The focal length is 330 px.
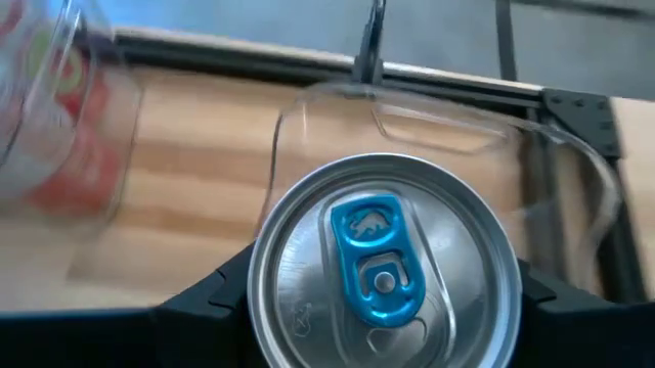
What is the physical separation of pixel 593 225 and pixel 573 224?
1.5 centimetres

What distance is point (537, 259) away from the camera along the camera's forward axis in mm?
251

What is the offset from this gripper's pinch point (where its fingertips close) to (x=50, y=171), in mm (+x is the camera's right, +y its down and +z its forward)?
(-169, -26, 75)

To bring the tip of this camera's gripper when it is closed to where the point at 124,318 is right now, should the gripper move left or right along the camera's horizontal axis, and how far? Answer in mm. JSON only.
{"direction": "left", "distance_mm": 33}

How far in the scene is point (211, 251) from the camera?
9.44 inches

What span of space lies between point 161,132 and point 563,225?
32.6 cm

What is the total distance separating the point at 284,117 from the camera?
11.18 inches

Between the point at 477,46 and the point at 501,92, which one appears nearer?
the point at 501,92

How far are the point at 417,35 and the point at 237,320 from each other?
63.16 inches

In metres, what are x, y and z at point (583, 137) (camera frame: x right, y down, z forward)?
(0.209, -0.040, 0.276)

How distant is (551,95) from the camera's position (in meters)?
0.288

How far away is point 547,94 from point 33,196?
1.260 ft

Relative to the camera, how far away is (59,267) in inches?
8.97

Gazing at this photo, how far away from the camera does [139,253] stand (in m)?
0.235

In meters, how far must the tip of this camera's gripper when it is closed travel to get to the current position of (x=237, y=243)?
0.159

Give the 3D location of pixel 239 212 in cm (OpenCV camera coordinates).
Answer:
(-7.1, 2.1, 25.2)

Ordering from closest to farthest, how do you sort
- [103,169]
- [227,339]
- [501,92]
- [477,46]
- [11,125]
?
[227,339], [11,125], [103,169], [501,92], [477,46]

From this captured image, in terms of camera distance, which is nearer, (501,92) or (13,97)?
(13,97)

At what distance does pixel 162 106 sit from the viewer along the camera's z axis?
279 mm

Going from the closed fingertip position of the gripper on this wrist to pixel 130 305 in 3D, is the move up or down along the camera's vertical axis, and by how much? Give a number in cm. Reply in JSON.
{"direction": "down", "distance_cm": 6.3}

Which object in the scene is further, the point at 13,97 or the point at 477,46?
the point at 477,46

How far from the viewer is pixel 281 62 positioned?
0.292m

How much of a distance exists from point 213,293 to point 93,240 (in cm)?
22.9

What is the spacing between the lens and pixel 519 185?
27.7cm

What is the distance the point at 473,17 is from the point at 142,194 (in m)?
1.689

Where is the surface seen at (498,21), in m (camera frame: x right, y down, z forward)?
(0.765, -0.757, 1.529)

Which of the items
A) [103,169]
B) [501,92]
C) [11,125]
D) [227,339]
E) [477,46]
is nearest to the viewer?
[227,339]
